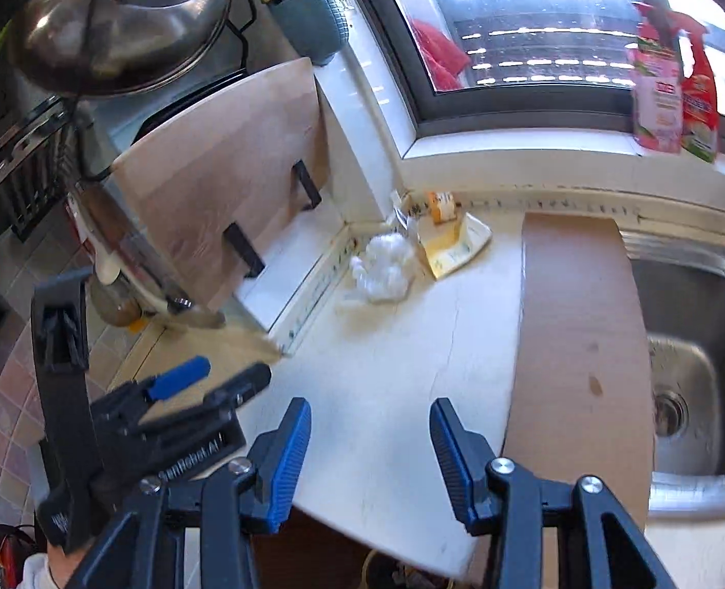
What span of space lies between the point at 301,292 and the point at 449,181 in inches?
13.28

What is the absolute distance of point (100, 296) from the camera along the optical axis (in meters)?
0.474

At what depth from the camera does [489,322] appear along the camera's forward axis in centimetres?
37.3

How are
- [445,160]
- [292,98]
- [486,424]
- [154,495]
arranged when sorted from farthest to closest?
[445,160]
[292,98]
[486,424]
[154,495]

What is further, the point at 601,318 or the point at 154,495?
the point at 601,318

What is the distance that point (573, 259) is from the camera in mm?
370

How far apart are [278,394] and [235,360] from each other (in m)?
0.145

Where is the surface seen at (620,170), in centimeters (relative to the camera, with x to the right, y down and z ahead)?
(41.6, -21.6, 35.4)

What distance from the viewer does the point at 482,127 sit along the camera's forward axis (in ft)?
1.745

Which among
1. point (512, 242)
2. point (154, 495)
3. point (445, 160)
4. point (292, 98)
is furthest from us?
point (445, 160)

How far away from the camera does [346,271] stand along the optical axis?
0.567 m

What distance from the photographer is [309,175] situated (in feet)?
1.461

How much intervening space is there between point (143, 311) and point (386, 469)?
1.785 ft

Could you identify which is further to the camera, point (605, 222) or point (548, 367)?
point (605, 222)

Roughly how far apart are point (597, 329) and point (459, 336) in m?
0.177

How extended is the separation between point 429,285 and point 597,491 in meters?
0.413

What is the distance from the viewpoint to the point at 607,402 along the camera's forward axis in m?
0.231

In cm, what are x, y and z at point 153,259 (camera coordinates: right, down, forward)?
(-33.9, -6.4, 42.8)

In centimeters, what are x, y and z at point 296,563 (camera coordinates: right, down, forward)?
(-14.7, 56.0, 47.0)

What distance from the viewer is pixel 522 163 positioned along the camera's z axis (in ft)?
1.483

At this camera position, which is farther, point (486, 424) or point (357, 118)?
point (357, 118)

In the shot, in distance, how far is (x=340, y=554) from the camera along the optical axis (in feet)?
1.992

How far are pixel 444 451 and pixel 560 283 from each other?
1.156 ft
